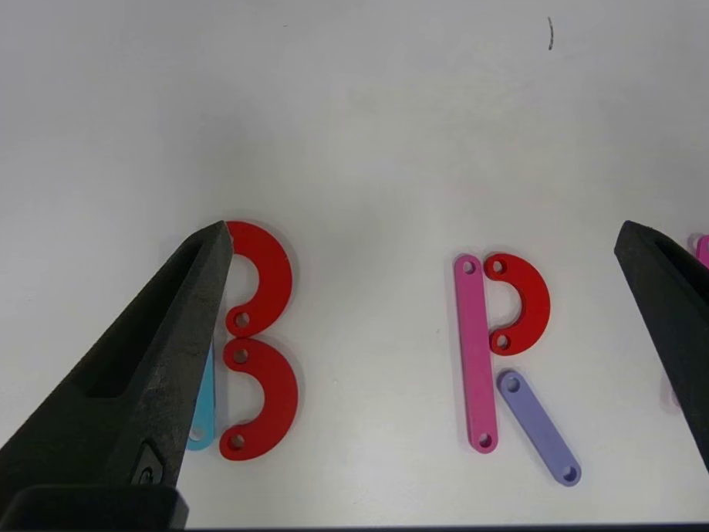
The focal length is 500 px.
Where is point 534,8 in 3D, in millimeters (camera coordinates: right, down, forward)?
(138, -197, 367)

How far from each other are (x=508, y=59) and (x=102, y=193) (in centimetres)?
29.4

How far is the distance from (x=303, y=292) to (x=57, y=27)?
0.763ft

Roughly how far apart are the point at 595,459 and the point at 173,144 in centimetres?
35.4

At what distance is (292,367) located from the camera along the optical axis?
31.5 cm

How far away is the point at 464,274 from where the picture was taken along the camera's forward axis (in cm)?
33.1

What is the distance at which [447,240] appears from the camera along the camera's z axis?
33.8cm

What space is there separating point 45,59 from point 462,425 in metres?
0.357

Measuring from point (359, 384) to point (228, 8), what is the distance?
10.53 inches

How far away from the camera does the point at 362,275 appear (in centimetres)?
33.0

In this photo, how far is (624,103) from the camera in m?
0.366

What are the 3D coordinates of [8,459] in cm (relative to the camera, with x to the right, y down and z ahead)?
(-4.7, 2.6, 7.1)

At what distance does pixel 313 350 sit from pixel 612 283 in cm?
21.9

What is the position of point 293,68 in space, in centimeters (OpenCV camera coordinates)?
(-4.1, -13.5, 34.1)

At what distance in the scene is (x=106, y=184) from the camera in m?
0.320

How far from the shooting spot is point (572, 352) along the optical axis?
33.9 cm

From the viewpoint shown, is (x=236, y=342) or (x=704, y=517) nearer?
(x=236, y=342)

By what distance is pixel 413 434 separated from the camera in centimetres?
32.2

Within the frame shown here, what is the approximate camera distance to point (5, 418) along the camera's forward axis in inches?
11.78

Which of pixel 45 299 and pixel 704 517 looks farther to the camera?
pixel 704 517

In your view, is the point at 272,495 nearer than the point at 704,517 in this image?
Yes
